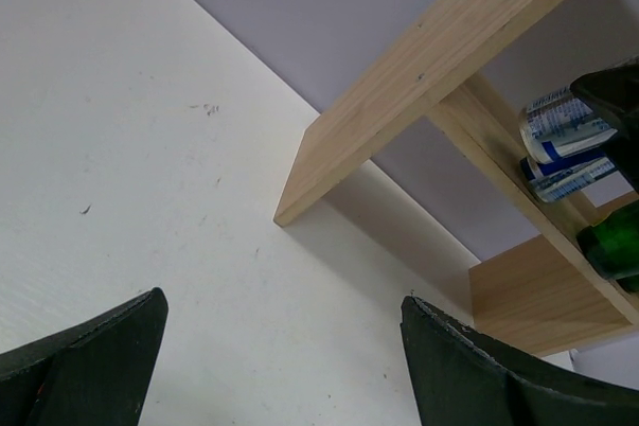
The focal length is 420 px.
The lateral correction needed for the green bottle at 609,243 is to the right.
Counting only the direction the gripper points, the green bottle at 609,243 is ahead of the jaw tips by 19.0cm.
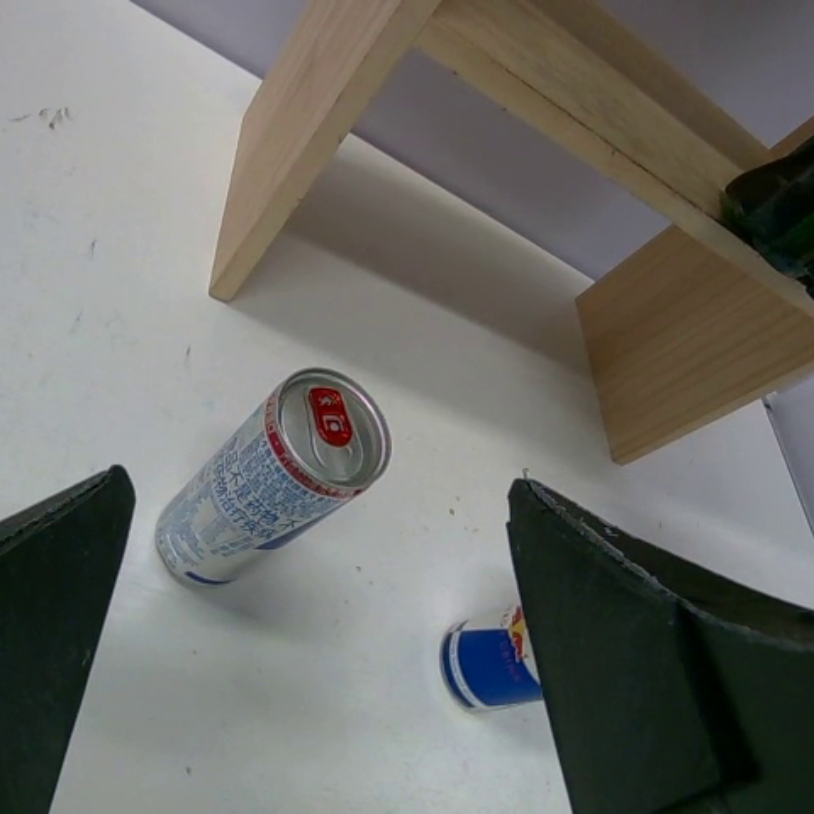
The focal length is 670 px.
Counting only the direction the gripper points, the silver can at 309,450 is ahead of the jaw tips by 6.2cm.
